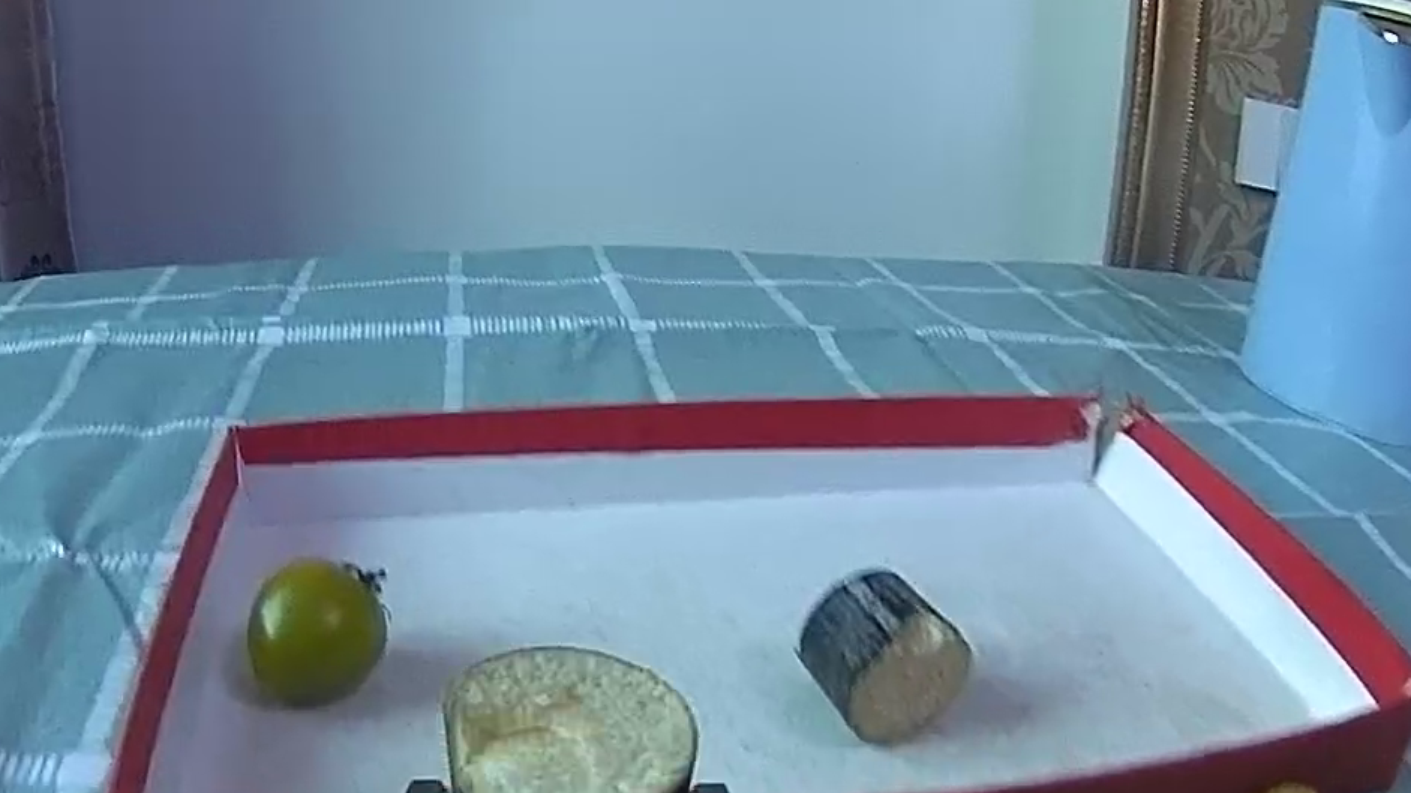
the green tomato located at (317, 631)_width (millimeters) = 34
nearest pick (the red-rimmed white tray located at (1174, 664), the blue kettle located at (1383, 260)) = red-rimmed white tray
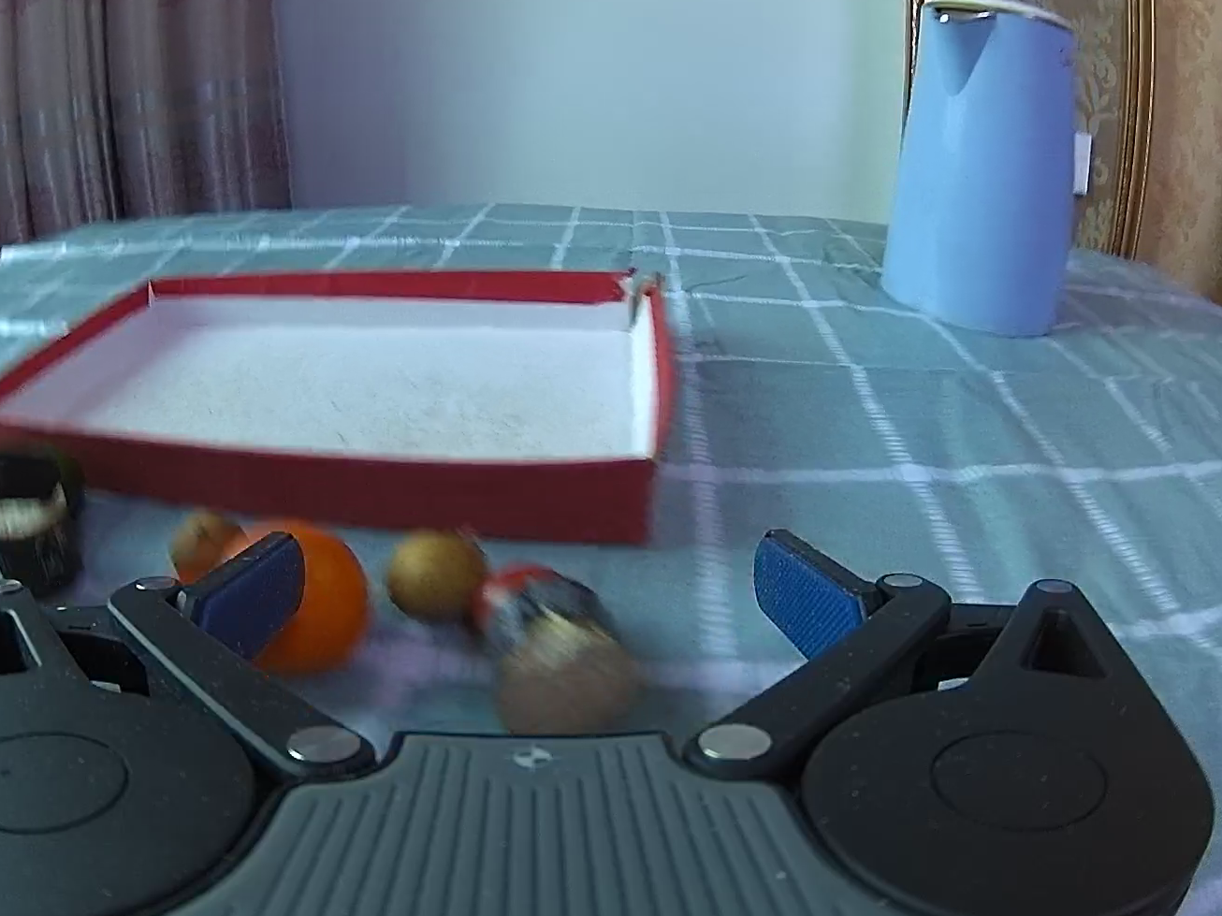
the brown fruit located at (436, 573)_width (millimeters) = 28
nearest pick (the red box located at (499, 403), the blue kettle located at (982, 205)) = red box
